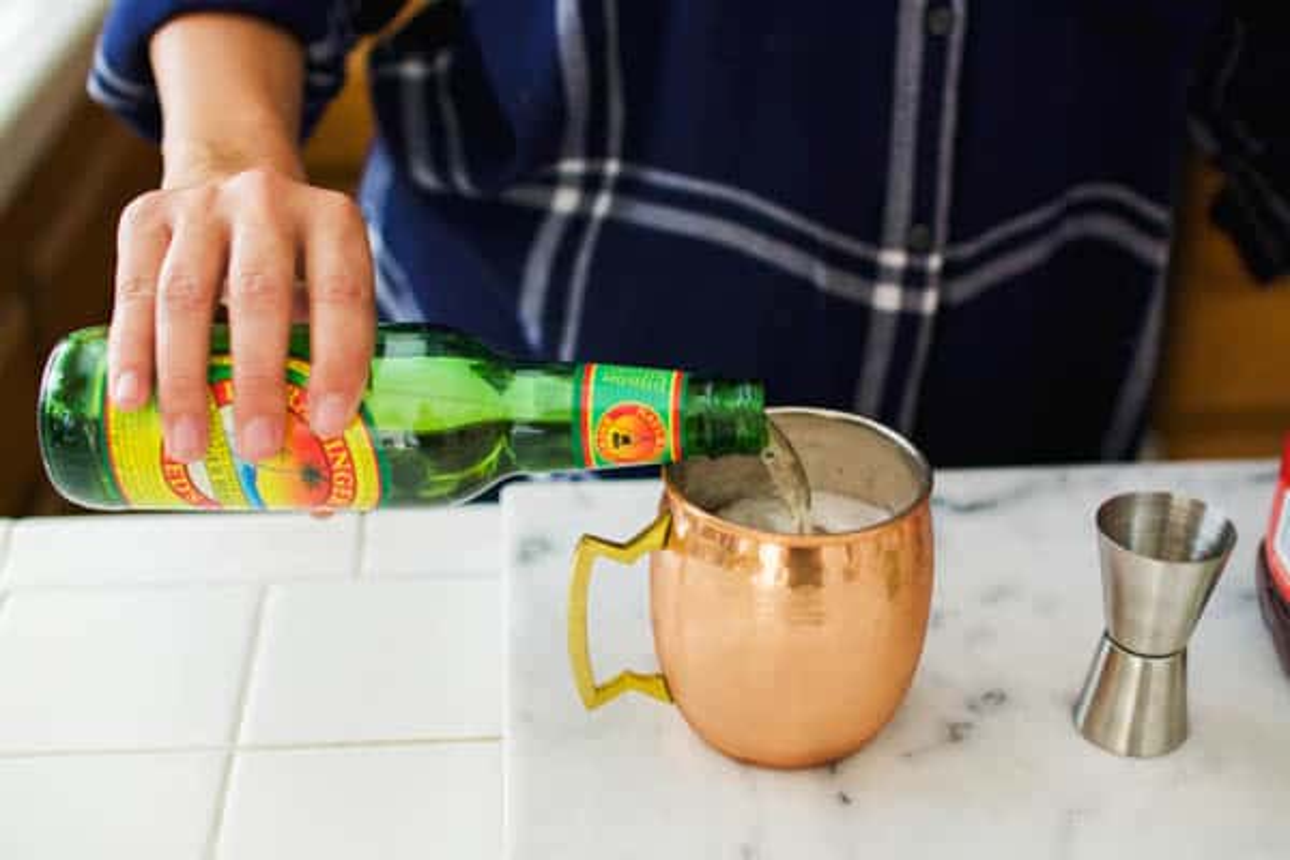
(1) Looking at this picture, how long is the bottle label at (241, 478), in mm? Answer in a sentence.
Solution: In real life, the bottle label at (241, 478) is about 83 mm long.
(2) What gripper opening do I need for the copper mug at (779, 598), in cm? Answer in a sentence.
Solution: The span of the copper mug at (779, 598) from edge to edge is 9.9 cm.
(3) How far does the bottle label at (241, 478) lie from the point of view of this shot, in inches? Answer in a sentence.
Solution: Measured from the camera, the bottle label at (241, 478) is 26.4 in away.
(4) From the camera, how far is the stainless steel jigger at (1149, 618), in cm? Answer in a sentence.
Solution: In this image, the depth of the stainless steel jigger at (1149, 618) is roughly 66.9 cm.
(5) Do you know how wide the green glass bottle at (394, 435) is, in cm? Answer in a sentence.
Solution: The green glass bottle at (394, 435) measures 5.3 cm across.
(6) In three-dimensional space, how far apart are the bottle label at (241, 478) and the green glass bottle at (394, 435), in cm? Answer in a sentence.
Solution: The Euclidean distance from the bottle label at (241, 478) to the green glass bottle at (394, 435) measures 4.8 cm.
